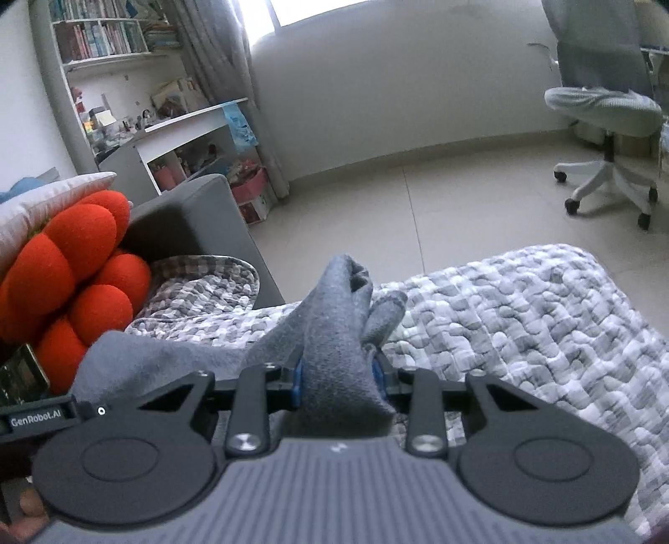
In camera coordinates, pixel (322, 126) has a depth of 5.9 feet.
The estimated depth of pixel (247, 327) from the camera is 1.1 feet.
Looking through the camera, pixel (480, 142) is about 5.5 feet away.
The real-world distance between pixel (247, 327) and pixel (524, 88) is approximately 6.8 feet.
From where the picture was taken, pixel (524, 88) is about 4.6 feet away.
